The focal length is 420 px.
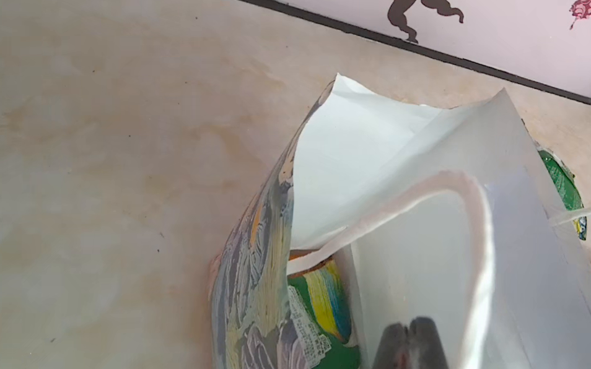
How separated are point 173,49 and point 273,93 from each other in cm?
11.0

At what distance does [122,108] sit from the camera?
1.412 ft

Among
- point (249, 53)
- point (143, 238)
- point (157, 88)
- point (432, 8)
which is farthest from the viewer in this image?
point (432, 8)

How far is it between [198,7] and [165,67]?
0.298 ft

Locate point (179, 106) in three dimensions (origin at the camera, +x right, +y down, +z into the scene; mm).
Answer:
(-108, -76, 450)

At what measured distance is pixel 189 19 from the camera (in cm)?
49.2

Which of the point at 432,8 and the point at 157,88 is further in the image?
the point at 432,8

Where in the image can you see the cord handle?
(484, 260)

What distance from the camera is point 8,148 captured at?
1.279 feet

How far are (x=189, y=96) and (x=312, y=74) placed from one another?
14.8cm

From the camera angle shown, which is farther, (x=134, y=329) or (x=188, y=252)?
(x=188, y=252)

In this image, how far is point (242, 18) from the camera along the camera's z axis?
0.519 meters

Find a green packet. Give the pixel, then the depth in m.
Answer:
(328, 338), 0.350 m

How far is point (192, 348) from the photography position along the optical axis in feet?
1.232

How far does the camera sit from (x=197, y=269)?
0.398m

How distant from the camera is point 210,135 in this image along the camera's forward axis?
0.447m

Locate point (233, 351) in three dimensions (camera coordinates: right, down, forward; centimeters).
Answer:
(-3.1, 9.0, 28.3)

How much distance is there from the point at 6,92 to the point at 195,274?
207 millimetres

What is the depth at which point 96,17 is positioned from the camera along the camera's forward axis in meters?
0.456
